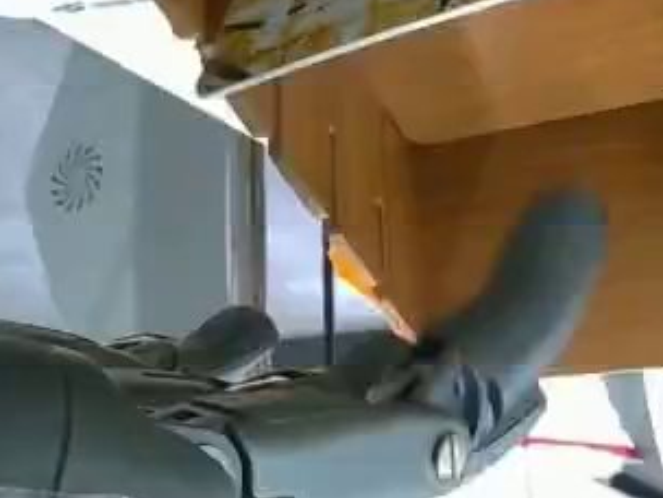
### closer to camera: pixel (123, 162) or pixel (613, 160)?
pixel (613, 160)

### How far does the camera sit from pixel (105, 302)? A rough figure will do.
roughly 4 feet

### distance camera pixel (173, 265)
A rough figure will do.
roughly 4 feet

